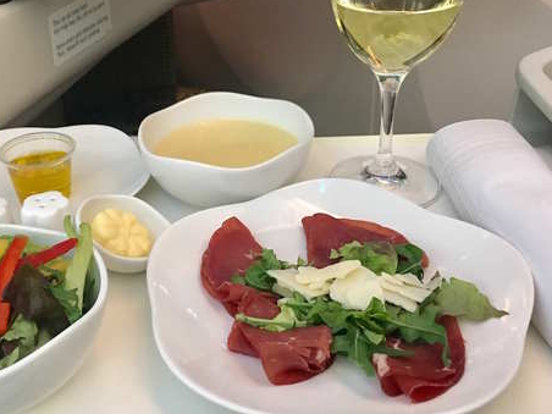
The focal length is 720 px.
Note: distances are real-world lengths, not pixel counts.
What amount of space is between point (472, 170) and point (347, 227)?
0.36ft

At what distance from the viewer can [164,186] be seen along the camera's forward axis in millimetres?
569

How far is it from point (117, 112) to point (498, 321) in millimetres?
828

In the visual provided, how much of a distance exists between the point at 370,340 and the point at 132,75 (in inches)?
32.9

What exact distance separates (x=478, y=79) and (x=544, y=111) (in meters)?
0.48

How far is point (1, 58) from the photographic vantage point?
68 centimetres

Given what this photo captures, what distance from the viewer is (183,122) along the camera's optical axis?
64cm

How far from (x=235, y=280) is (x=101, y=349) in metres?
0.09

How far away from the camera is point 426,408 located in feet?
1.28

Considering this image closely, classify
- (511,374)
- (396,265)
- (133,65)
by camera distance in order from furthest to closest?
1. (133,65)
2. (396,265)
3. (511,374)

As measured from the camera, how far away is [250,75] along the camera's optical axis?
4.09 ft

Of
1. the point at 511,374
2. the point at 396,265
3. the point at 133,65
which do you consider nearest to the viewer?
the point at 511,374

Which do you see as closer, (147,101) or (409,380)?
(409,380)

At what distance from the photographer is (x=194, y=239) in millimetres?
512

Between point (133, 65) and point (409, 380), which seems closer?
point (409, 380)

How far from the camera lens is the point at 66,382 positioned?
0.42 metres

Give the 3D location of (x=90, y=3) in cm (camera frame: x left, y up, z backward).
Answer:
(21, 23, -79)

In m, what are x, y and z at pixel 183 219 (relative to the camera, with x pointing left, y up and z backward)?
(0.07, -0.01, -0.52)

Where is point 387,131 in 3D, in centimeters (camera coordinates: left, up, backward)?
(-9, 6, -61)

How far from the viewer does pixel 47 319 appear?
402mm

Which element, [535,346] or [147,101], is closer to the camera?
[535,346]

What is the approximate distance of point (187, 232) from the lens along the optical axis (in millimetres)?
511

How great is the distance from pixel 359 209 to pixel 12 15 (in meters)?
0.39
